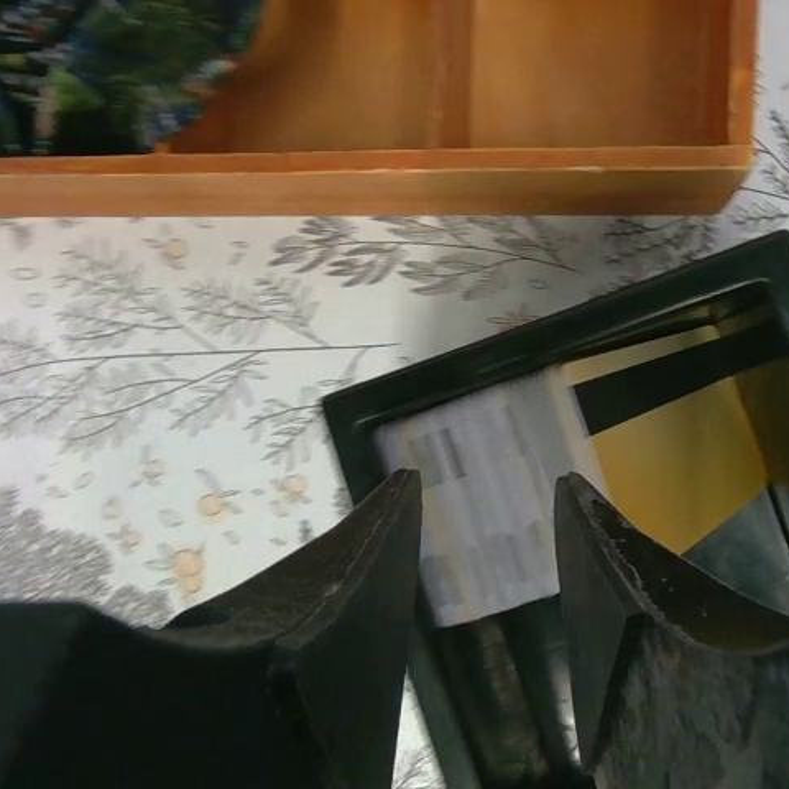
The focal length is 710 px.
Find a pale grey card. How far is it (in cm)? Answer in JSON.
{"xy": [477, 442], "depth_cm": 17.4}
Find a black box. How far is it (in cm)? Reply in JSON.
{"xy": [558, 334], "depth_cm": 16.7}
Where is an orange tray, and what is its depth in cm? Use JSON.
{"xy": [281, 179], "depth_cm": 21.4}
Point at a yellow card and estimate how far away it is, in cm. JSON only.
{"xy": [684, 454], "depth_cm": 19.8}
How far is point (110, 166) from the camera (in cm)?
21.6
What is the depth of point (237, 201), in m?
0.24
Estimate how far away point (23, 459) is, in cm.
27.4
